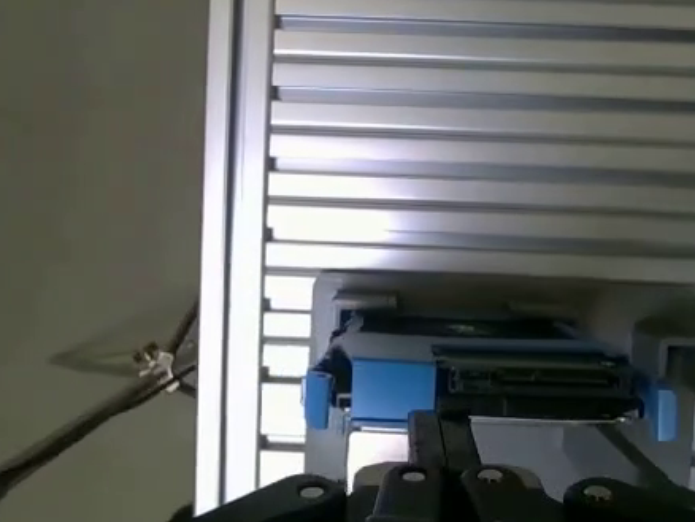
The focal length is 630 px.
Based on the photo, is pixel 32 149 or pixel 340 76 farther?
pixel 32 149

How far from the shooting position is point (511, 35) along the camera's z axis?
346 millimetres

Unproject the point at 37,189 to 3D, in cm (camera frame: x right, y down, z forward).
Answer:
(-57.6, -13.4, 120.0)

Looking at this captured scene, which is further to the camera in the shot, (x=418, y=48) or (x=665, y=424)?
(x=418, y=48)

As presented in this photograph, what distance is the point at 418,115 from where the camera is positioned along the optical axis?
353 millimetres

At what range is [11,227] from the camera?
1.208 metres

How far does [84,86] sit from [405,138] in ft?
3.316

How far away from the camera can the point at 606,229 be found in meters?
0.345

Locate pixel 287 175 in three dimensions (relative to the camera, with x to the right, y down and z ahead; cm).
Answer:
(-3.3, -4.9, 36.0)

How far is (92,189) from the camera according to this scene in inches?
46.86

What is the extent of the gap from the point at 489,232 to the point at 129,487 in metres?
1.093

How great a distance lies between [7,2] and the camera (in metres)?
1.192

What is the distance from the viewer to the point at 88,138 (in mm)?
1187

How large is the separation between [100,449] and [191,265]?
1.286 feet

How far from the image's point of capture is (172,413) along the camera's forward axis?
1203 mm

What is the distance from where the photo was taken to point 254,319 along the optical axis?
1.194ft

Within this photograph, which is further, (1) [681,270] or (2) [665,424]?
(1) [681,270]

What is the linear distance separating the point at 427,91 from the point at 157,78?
94.0 centimetres

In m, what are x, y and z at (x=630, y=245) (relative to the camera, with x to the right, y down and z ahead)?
(0.160, -0.009, 0.344)

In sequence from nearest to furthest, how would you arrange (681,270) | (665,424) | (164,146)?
(665,424), (681,270), (164,146)

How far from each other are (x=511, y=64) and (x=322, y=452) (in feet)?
0.794

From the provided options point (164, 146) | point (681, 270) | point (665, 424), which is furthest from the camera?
point (164, 146)

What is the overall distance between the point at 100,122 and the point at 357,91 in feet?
3.152
